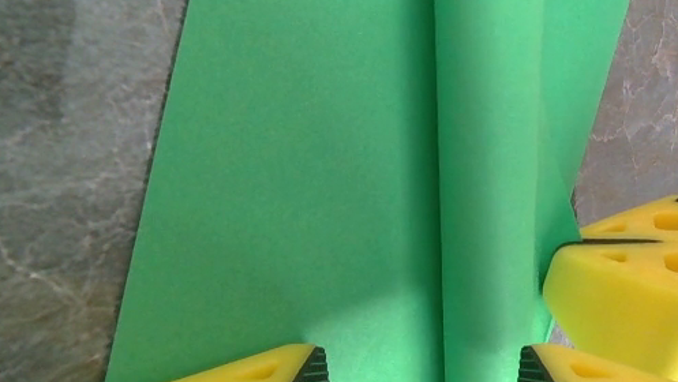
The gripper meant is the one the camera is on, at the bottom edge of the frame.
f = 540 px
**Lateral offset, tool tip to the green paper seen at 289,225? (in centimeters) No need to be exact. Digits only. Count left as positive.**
2

